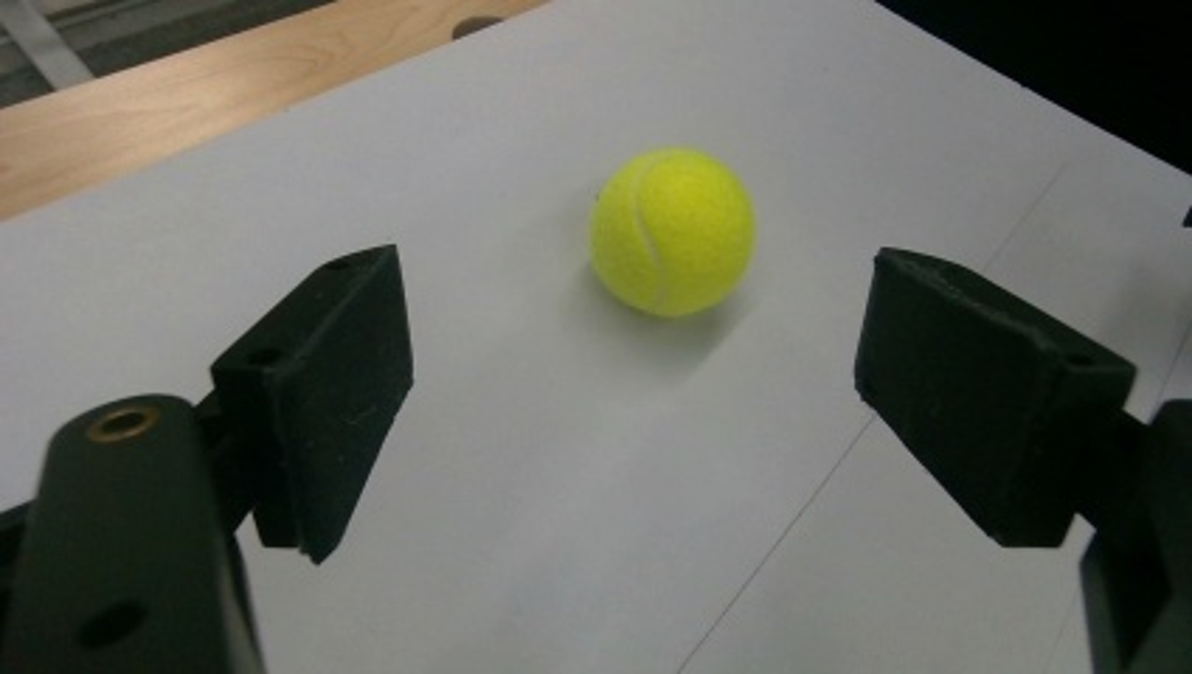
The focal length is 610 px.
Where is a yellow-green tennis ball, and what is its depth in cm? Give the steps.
Location: (673, 217)
Edge pixels: (671, 150), (671, 315)
Apparent size = 315 - 150 = 165 px
Actual size ≈ 6.2 cm
Distance from the camera = focal length * actual size / apparent size = 610 * 6.2 / 165 = 22.9 cm
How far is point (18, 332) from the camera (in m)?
0.218
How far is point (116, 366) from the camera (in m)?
0.216
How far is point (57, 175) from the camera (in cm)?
28.7
